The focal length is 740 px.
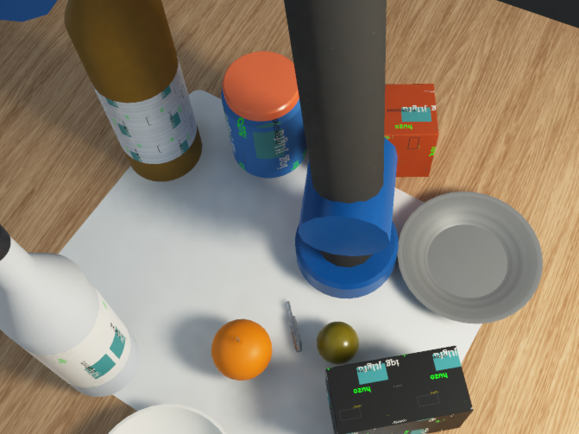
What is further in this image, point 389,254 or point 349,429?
point 389,254

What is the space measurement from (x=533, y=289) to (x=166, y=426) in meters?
0.393

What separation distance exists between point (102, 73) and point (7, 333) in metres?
0.247

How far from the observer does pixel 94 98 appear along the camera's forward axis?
91.5 centimetres

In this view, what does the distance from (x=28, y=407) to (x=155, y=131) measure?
0.305 metres

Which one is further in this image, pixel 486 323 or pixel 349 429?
pixel 486 323

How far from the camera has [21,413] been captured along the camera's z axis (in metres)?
0.746

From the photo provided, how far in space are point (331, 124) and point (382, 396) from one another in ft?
0.860

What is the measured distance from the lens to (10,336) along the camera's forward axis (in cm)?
58.4

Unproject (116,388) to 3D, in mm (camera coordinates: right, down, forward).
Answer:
(-171, 171, 743)

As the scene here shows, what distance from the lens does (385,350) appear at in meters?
0.755

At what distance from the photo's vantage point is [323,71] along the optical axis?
0.477 metres

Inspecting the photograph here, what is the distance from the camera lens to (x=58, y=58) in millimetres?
945

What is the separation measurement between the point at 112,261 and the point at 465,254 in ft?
1.257

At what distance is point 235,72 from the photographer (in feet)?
2.498

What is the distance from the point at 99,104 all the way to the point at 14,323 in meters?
0.404

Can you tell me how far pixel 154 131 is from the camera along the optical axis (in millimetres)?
767

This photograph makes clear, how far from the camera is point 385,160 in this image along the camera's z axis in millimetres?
666

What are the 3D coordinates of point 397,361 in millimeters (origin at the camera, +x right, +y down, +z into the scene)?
(98, 130, 668)

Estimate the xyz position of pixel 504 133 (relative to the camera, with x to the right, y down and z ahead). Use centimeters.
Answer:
(25.3, -9.8, 86.5)
